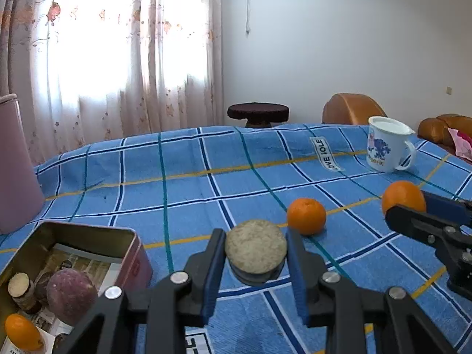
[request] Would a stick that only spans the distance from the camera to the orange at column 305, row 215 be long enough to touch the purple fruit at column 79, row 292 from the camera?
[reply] yes
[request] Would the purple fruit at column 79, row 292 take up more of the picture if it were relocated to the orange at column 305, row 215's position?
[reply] no
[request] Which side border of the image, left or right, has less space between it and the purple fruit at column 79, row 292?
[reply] left
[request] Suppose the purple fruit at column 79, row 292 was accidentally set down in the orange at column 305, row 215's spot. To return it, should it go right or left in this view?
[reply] left
